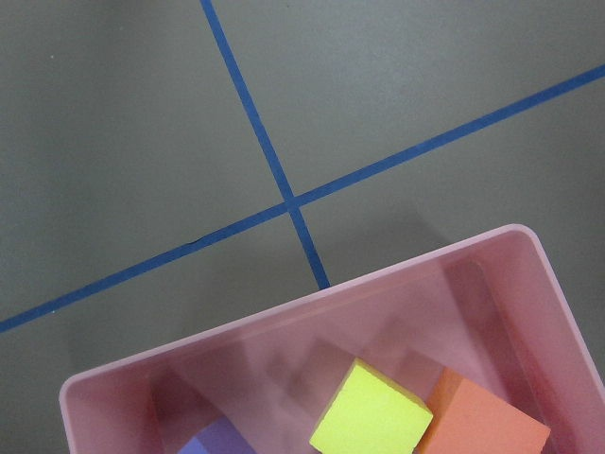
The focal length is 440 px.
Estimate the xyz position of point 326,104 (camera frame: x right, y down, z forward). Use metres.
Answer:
(0.022, -0.111, 0.402)

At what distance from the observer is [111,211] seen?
41.0cm

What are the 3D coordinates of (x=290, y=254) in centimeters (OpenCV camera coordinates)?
(-1.1, 2.6, 38.3)

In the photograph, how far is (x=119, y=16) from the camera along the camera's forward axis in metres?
0.444

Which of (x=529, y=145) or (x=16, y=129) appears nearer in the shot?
(x=529, y=145)

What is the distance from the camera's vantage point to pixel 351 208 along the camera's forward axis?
383 millimetres

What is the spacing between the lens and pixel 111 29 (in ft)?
1.452

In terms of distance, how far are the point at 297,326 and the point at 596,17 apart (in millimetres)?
379

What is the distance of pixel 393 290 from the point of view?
14.36 inches

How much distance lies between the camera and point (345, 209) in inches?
15.11

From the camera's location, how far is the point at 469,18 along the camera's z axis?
398 mm

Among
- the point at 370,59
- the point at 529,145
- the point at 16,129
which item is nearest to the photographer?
the point at 529,145

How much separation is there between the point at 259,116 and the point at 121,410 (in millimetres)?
273

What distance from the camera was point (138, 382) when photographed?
0.367 metres

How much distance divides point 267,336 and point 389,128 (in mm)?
212

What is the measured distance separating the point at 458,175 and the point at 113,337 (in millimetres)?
336

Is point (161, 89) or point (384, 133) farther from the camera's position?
point (161, 89)

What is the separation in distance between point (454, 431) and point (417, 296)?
0.357 ft

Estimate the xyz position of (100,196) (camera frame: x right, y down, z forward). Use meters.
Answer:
(-0.192, -0.028, 0.414)

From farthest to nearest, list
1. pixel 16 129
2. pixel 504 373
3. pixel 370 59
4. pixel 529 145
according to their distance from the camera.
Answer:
pixel 16 129, pixel 370 59, pixel 529 145, pixel 504 373

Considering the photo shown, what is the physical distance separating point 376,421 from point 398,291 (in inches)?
4.56

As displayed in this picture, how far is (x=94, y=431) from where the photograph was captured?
0.988 ft

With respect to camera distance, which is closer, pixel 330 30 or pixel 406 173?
pixel 406 173
